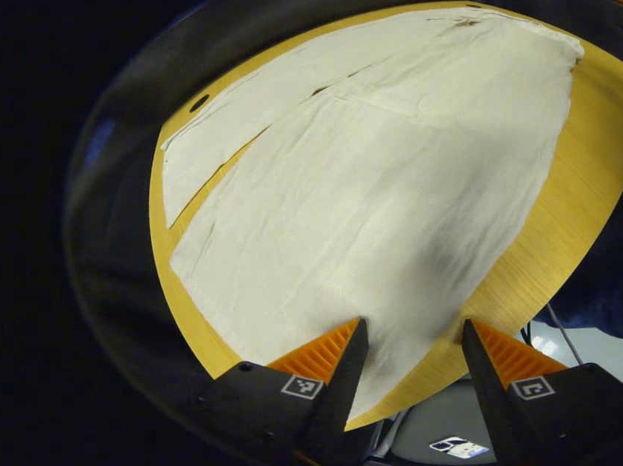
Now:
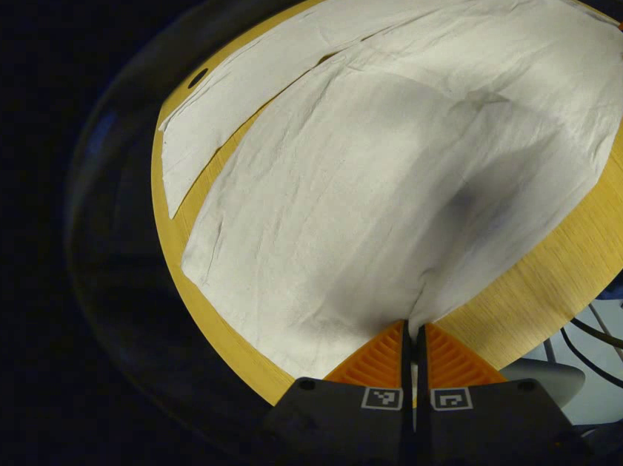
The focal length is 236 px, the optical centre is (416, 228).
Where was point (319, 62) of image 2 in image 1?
[312, 94]
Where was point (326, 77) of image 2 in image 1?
[316, 106]
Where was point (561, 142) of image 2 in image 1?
[508, 148]
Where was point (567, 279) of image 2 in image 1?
[532, 265]
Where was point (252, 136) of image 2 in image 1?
[251, 153]
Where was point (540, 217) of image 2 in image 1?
[495, 209]
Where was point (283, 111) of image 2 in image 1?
[279, 133]
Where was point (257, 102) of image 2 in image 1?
[257, 126]
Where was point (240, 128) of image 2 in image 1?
[240, 147]
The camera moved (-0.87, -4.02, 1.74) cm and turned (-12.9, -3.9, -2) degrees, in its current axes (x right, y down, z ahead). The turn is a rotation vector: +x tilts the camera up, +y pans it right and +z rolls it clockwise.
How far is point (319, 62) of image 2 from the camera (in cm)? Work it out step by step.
In image 1: (312, 94)
Lens distortion: too large to triangulate
Depth ≈ 14.7 cm
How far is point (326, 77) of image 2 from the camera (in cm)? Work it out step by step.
In image 1: (316, 106)
Lens distortion: too large to triangulate
Depth ≈ 14.3 cm
